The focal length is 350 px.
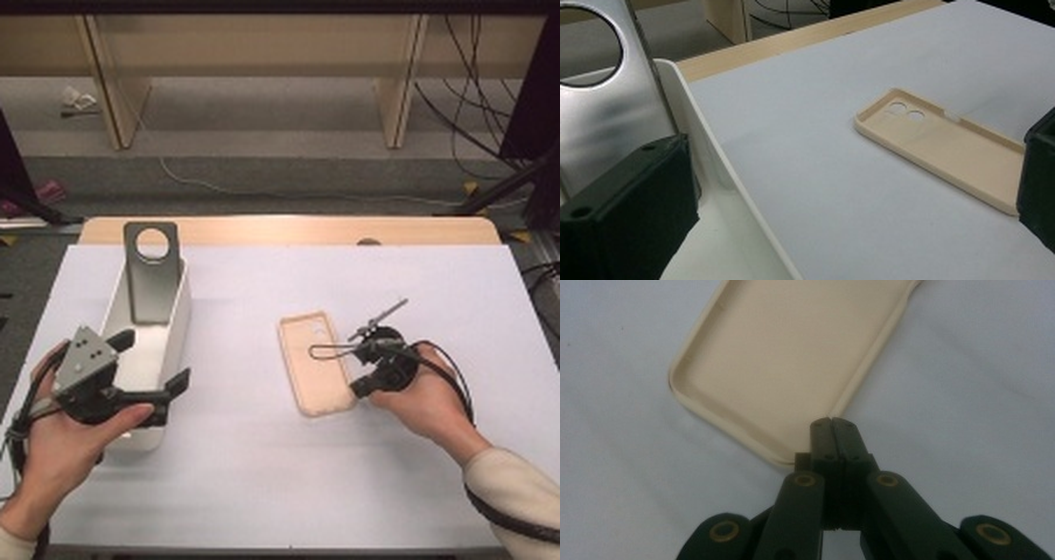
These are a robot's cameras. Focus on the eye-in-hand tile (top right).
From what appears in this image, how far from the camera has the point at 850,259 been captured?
0.24 metres

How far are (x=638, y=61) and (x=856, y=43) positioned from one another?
0.32m

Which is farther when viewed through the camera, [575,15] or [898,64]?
[575,15]

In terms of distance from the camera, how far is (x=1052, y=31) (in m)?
0.51

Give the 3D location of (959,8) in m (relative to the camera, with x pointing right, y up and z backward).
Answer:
(0.264, 0.227, -0.585)

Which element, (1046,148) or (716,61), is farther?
(716,61)

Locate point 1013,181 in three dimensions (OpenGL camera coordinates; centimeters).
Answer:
(17.7, -3.6, -29.4)

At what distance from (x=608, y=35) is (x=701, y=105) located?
209.0 centimetres

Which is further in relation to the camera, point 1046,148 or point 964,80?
point 964,80

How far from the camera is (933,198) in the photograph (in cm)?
28.3

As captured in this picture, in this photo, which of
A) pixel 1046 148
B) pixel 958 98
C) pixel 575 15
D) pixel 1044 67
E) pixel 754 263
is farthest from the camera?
pixel 575 15

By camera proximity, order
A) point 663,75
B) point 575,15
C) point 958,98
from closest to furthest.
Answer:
point 663,75 → point 958,98 → point 575,15

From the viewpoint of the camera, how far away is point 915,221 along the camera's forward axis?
0.870 feet

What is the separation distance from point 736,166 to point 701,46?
5.855 feet

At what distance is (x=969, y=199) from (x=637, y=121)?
0.26 meters

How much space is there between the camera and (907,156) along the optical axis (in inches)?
12.38

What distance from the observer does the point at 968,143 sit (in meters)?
0.33

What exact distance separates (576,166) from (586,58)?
1978 mm

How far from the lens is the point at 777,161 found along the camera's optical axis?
316mm

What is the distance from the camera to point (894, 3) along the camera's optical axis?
656 millimetres

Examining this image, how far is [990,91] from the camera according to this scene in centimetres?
39.5

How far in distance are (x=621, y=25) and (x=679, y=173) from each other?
7.79 inches

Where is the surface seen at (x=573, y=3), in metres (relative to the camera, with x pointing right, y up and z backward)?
(-0.151, 0.088, -0.232)
